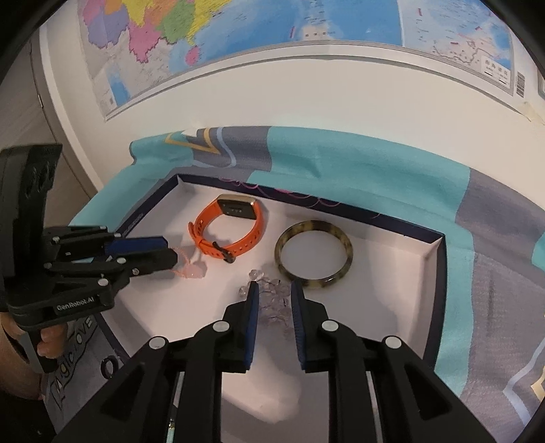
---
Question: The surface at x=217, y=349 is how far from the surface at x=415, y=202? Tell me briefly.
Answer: approx 24.0 cm

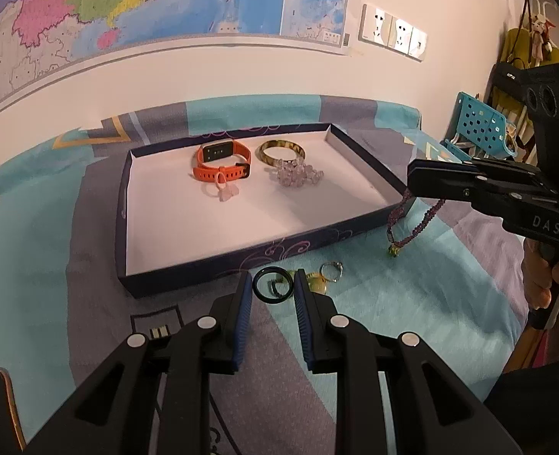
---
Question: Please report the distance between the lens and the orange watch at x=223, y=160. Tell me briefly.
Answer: Estimated at 28.5 cm.

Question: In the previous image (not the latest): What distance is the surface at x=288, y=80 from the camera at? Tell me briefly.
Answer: About 19.8 cm from the camera.

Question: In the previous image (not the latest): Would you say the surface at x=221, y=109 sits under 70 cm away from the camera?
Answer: Yes

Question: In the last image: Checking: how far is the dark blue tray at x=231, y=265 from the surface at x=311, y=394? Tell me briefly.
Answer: Estimated: 11.0 cm.

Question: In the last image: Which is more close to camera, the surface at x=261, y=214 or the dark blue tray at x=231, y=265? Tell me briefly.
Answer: It's the dark blue tray at x=231, y=265.

